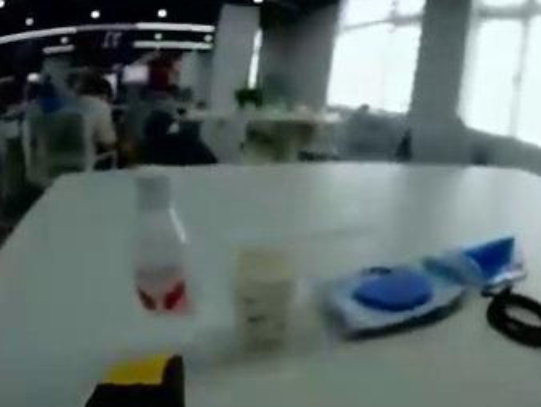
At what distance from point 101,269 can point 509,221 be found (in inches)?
35.68

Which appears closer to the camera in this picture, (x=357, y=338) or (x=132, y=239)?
(x=357, y=338)

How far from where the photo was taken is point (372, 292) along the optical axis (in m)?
0.401

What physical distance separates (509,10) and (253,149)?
2989 mm

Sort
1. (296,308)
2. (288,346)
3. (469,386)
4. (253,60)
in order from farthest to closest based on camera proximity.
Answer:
1. (253,60)
2. (296,308)
3. (288,346)
4. (469,386)

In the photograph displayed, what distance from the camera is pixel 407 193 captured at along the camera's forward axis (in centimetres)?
92.6

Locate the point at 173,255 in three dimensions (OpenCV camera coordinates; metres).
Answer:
(-0.082, 0.041, 0.273)

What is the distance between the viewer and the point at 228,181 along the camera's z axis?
0.929m

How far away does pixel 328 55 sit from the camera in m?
4.638

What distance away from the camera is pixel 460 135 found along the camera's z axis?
1.659 metres

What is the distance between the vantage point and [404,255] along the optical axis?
1.742 ft

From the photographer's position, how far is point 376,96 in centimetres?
373.1

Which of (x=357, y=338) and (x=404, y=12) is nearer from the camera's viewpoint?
(x=357, y=338)

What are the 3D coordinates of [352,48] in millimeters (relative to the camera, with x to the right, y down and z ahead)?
(987, -2074, 4122)

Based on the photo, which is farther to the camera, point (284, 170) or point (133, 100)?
point (133, 100)

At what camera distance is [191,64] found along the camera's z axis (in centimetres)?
563.2

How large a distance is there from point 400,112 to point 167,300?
3609mm

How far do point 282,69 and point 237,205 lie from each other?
18.829ft

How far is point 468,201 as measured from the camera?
889 mm

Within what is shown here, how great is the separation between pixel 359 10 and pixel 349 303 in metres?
4.603

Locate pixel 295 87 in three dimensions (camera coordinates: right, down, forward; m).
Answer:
(0.346, -1.960, 5.558)

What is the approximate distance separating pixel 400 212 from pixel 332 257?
32.0 cm

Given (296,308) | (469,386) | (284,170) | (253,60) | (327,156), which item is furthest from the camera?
(253,60)
